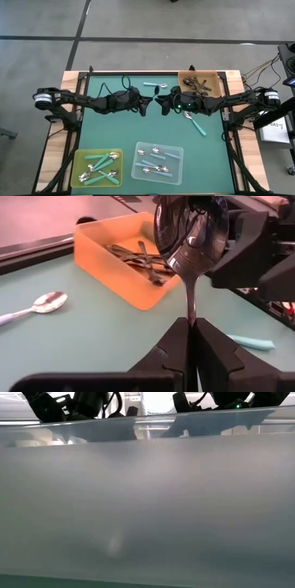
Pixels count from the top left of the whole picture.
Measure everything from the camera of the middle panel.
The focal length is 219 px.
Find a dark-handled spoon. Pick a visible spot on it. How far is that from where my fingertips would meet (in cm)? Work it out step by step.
Where the fingertips would meet: at (191, 327), depth ~ 11.0 cm
Dark-handled spoon: at (191, 220), depth ~ 10.7 cm
Ahead = object depth - fingertip depth = 10.7 - 11.0 = -0.3 cm
Right of the fingertips ~ 0.0 cm
Down from the fingertips ~ -5.3 cm
Distance = sqrt(ahead**2 + right**2 + down**2) = sqrt((-0.3)**2 + 0.0**2 + (-5.3)**2) = 5.3 cm
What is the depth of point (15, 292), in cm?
29.5
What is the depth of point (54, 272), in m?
0.354
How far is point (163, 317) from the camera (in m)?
0.377
